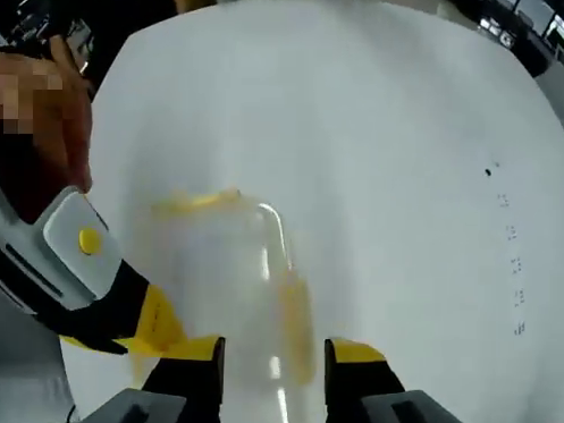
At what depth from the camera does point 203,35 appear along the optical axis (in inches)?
13.24

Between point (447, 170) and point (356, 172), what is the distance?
12.0 cm

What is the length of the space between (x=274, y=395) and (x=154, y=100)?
1.268 ft

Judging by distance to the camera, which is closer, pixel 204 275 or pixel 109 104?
pixel 204 275

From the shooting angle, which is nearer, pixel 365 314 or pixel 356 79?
pixel 365 314

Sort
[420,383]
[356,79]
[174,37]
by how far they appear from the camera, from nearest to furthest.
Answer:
1. [420,383]
2. [356,79]
3. [174,37]

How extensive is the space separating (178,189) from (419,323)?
275 millimetres

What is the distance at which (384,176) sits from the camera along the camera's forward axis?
230 mm

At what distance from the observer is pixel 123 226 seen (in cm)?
22.4

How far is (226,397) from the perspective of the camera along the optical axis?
0.167 meters

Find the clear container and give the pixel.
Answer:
(238, 310)

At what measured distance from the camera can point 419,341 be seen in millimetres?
176

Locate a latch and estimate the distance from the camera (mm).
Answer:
(193, 201), 228 mm

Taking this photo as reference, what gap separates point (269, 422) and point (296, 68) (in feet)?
1.347

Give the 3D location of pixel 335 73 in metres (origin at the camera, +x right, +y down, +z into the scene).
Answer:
(0.073, -0.189, 0.282)

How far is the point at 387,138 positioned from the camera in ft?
0.801

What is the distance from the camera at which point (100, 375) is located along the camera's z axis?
0.550 feet

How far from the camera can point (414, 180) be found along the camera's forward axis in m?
0.227

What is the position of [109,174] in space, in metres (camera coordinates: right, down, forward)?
(-0.218, -0.054, 0.247)
